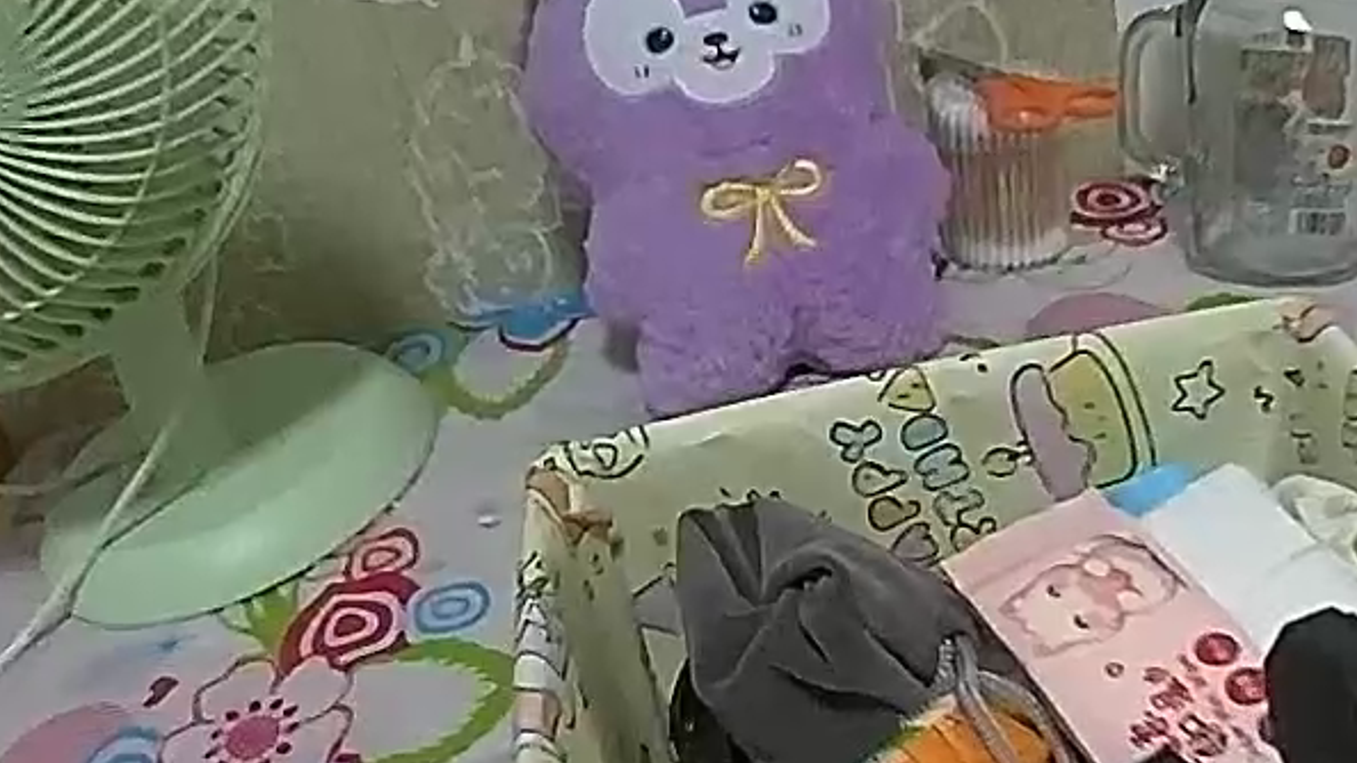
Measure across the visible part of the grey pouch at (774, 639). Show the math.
Real size ≈ 4.8 cm
Opposite edges: (698, 693), (892, 556)
Apparent size = sqrt((892 - 698)^2 + (693 - 556)^2) = 237 px
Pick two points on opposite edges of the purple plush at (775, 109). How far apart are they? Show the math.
Real size ≈ 12.0 cm
Opposite edges: (577, 177), (884, 72)
Apparent size = sqrt((884 - 577)^2 + (177 - 72)^2) = 324 px
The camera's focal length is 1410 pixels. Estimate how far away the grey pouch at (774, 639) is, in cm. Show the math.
Depth = focal length * real size / apparent size = 1410 * 4.8 / 237 = 28.6 cm
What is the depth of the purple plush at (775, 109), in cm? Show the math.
Depth = focal length * real size / apparent size = 1410 * 12.0 / 324 = 52.2 cm
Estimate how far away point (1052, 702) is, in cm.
26.7
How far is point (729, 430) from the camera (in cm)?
32.4
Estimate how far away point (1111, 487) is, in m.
0.34
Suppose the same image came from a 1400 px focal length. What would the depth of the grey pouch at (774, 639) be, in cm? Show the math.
Depth = focal length * real size / apparent size = 1400 * 4.8 / 237 = 28.4 cm
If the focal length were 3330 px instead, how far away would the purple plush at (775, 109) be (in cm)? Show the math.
Depth = focal length * real size / apparent size = 3330 * 12.0 / 324 = 123.3 cm
